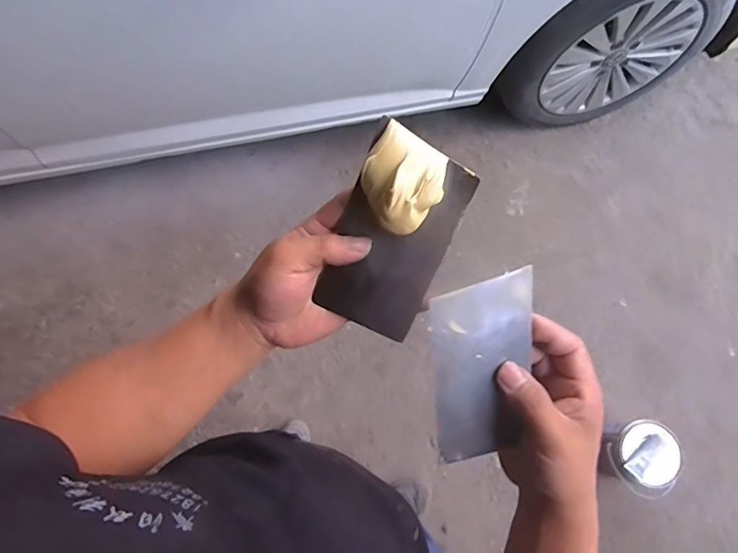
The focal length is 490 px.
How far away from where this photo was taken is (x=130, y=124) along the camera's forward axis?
1187mm

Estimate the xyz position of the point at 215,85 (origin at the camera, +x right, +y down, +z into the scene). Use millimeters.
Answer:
(-369, -460, 1169)

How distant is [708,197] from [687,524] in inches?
38.38

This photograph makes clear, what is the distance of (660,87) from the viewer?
173.4 cm

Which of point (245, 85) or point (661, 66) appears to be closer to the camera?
point (245, 85)

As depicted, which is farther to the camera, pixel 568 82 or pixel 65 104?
pixel 568 82

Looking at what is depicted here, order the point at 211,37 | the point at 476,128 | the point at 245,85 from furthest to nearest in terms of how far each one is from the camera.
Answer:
1. the point at 476,128
2. the point at 245,85
3. the point at 211,37

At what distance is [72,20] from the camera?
35.58 inches

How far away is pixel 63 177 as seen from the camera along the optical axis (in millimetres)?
1344

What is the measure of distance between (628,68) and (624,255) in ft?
1.87

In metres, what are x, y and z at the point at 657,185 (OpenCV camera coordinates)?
(0.936, -0.294, 1.576)

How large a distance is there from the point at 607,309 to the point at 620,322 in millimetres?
54

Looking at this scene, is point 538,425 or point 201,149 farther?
point 201,149

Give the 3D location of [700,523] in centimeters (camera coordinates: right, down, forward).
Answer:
(90.9, 67.8, 133.2)

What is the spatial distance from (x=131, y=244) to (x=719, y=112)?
2015mm

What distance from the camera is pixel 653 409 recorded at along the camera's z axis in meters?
1.45

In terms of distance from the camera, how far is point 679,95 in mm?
1710

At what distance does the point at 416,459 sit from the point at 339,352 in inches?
14.34

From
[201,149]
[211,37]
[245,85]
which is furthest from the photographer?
[201,149]

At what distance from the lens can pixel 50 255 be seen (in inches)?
58.94

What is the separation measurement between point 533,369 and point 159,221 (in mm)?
1384

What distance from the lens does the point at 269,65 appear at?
1.15 metres

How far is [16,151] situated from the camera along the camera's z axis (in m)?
1.16
